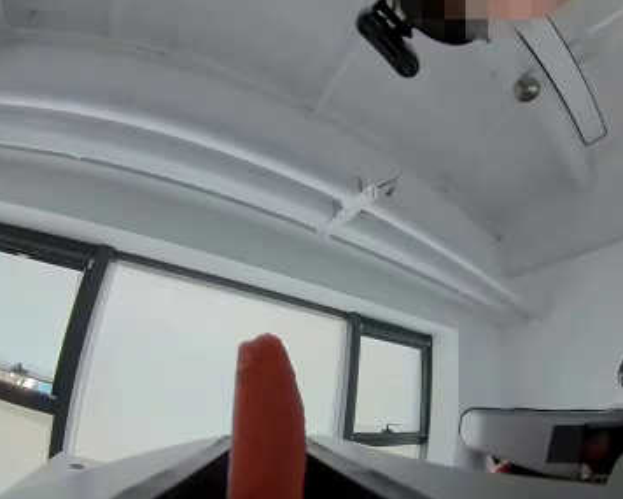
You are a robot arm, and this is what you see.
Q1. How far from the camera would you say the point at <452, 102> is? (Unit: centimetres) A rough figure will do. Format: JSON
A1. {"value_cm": 178}

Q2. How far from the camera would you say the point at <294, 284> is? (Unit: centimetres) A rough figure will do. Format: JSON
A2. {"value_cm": 147}

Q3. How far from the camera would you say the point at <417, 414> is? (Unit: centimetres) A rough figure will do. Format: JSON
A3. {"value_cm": 187}

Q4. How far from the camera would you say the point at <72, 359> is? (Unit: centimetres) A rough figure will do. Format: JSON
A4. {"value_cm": 86}

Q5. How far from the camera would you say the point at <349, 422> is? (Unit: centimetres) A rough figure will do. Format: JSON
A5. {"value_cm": 148}

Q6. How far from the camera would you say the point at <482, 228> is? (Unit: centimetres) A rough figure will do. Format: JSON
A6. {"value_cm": 278}

